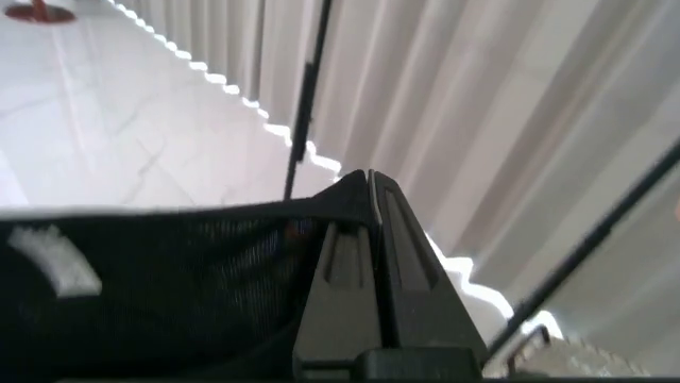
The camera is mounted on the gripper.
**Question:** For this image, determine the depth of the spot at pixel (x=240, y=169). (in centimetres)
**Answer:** 163.1 centimetres

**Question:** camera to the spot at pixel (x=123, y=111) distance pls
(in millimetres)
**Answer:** 1815 millimetres

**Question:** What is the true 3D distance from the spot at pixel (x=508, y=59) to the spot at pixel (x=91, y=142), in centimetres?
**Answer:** 174.7 centimetres

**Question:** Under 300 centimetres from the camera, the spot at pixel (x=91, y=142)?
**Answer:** yep

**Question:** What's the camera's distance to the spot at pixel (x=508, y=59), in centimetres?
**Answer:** 93.0 centimetres

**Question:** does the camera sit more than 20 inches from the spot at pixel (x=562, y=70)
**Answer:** yep

